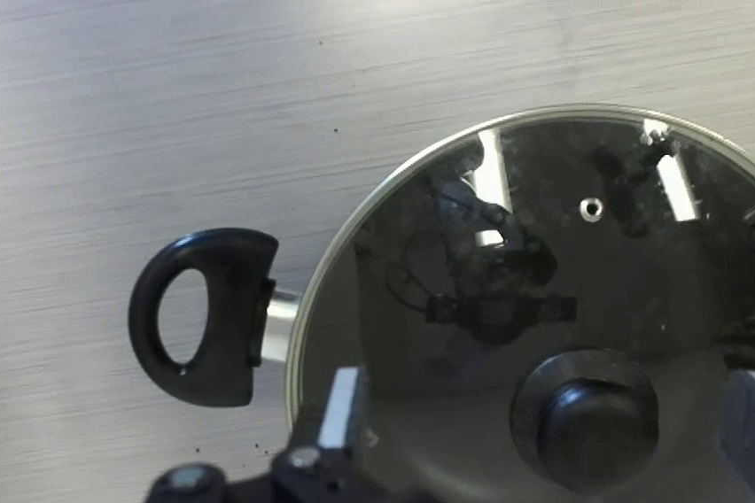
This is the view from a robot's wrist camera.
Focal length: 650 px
How much is the width of the black knob? I need it in centimeters. Roughly is fine.
=> 6 cm
Please compute the straight-line distance between the lid located at (571, 291) and the black knob located at (602, 433). I need it in centimeters. Roughly is fine.
=> 6 cm
